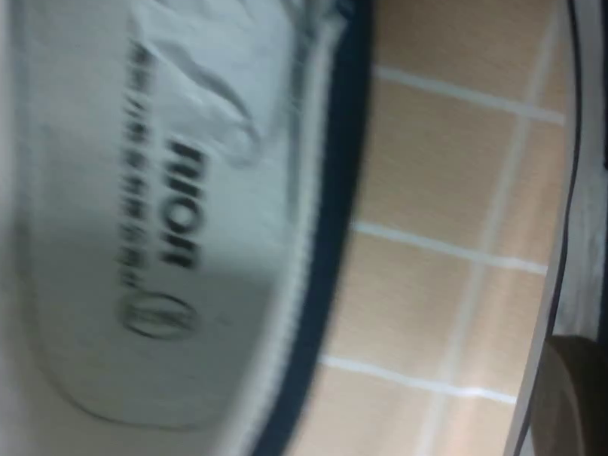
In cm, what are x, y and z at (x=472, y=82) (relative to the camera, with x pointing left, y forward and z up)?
(-4.2, 16.7, 3.6)

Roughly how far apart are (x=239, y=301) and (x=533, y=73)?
91 millimetres

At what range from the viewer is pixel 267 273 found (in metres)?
0.156

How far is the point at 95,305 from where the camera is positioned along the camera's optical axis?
157mm

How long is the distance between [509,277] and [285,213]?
0.070 meters

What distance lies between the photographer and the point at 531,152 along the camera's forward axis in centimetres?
17.3

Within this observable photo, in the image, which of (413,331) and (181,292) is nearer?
(181,292)

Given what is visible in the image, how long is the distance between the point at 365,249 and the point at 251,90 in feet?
0.198

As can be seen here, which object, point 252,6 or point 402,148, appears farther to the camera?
point 402,148

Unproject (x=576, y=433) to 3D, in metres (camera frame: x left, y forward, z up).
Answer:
(-0.036, 0.089, -0.027)

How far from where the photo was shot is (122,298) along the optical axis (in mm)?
157

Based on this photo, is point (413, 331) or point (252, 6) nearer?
point (252, 6)

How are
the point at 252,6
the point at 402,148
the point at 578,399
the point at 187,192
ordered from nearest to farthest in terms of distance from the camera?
the point at 578,399, the point at 252,6, the point at 187,192, the point at 402,148

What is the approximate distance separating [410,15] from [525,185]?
5.3 cm

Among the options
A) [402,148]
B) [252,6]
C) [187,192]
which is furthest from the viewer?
[402,148]

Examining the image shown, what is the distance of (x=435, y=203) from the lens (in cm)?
17.6

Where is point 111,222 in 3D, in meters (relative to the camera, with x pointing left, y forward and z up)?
(0.042, 0.151, 0.001)

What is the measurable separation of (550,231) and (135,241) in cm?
10.6

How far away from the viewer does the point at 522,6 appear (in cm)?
16.2

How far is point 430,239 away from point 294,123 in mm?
57

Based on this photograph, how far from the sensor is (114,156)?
0.482 ft

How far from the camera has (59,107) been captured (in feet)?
0.471

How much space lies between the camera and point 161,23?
0.133 m
